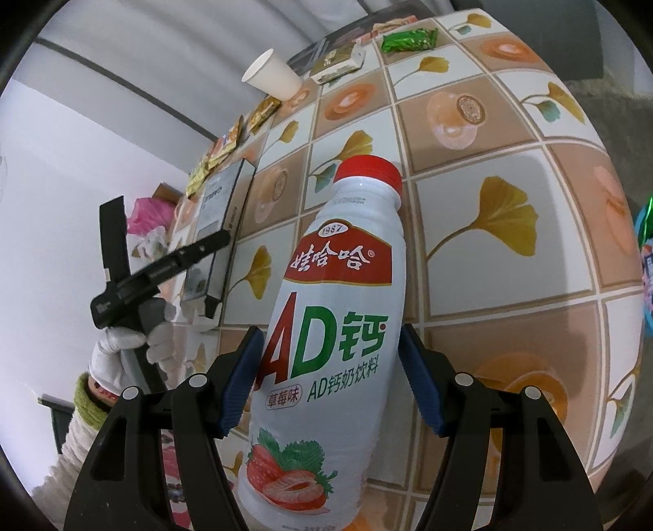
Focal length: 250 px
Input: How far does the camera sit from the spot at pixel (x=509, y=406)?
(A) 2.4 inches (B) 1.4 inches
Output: A
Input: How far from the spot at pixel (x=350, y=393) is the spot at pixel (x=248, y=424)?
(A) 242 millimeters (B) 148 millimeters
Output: B
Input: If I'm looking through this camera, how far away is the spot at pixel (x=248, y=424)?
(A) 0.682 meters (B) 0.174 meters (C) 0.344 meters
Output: B
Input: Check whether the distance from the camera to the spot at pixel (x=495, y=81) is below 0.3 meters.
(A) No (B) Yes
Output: B
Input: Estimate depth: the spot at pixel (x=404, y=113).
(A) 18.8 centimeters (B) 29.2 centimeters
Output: A
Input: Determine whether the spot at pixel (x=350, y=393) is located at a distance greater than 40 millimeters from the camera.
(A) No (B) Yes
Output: B
